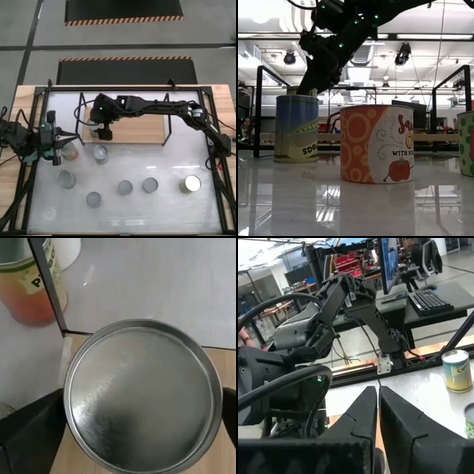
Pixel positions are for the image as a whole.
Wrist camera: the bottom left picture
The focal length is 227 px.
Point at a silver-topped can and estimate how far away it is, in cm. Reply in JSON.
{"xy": [142, 398], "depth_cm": 10.0}
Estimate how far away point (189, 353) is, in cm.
10.5
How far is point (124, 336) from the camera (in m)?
0.105
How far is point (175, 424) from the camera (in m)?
0.097
